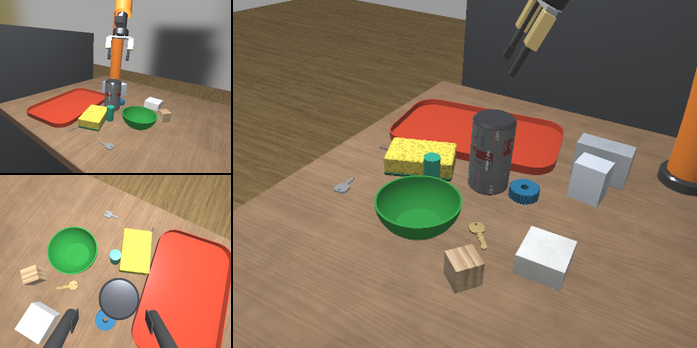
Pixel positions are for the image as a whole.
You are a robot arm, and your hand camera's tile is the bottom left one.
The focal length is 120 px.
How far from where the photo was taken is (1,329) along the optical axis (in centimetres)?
29.2

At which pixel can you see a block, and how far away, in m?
(37, 322), 0.268 m

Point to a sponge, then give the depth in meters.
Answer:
(135, 251), 0.305 meters

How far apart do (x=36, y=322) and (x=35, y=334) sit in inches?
0.93

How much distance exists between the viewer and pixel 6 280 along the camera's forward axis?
31.7 centimetres

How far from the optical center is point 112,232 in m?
0.35

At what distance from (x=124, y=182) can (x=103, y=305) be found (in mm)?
1636

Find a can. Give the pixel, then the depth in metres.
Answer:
(119, 299), 0.195 metres

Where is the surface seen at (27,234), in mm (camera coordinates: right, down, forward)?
(-250, -78, 347)

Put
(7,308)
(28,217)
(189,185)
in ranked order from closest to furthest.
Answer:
1. (7,308)
2. (28,217)
3. (189,185)

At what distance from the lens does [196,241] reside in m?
0.35

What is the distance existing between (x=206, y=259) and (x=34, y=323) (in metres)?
0.45

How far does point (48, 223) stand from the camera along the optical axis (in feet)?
1.17

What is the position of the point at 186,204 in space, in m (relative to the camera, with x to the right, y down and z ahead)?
(0.815, -0.657, 1.420)

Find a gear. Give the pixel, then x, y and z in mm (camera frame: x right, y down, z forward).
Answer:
(103,323), at (-28, 142, 283)

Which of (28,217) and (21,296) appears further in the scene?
(28,217)

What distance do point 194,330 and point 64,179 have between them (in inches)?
22.14

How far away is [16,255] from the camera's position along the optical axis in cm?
33.3

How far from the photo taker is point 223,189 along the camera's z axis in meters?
1.48

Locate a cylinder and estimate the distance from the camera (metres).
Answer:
(115,257), 0.282 metres

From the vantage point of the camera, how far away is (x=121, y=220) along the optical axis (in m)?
0.36

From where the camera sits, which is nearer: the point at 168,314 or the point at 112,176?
the point at 168,314

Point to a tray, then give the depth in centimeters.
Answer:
(186,292), 31.5 centimeters
